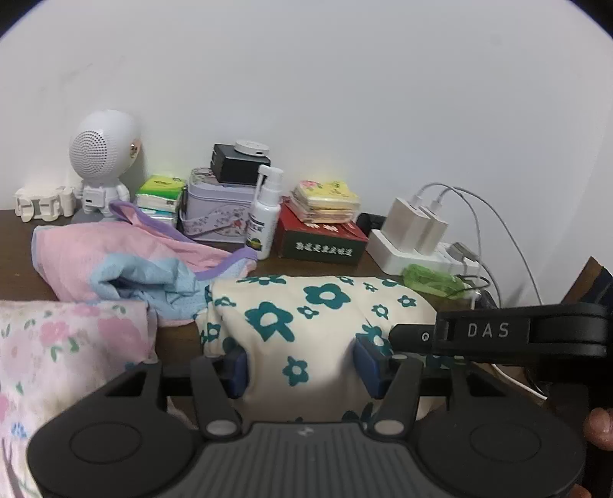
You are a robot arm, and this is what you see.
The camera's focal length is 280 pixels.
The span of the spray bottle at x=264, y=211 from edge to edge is 0.027 meters.
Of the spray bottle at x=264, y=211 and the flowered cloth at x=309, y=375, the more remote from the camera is the spray bottle.
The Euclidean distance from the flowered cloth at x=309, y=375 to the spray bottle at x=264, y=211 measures 0.171 meters.
